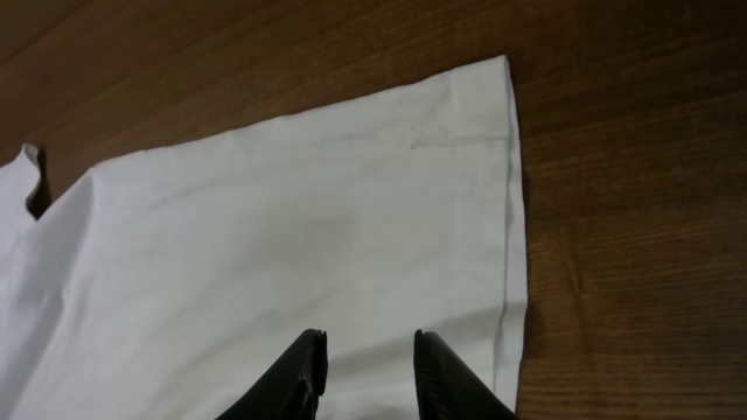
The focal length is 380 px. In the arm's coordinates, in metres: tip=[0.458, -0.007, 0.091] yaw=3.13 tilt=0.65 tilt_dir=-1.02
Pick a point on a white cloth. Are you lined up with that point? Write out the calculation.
White cloth: at (328, 221)
Spot straight below the gripper: (448, 300)
Error right in the picture: about -0.068 m
Error up in the picture: about 0.041 m
Picture right, in the arm's axes = (cos(yaw), sin(yaw)) = (cos(3.13), sin(3.13)) = (-1.000, 0.012)
Picture up, in the arm's axes = (-sin(yaw), cos(yaw)) = (-0.012, -1.000)
Move = error right * picture right + error up * picture up = -0.068 * (-1.000, 0.012) + 0.041 * (-0.012, -1.000) = (0.068, -0.042) m
Target = tip + move = (0.458, -0.007) + (0.068, -0.042) = (0.526, -0.049) m
Distance to move = sqrt(0.068^2 + (-0.042)^2) = 0.080 m
Lined up (within 0.02 m)? 0.080 >= 0.02, so no
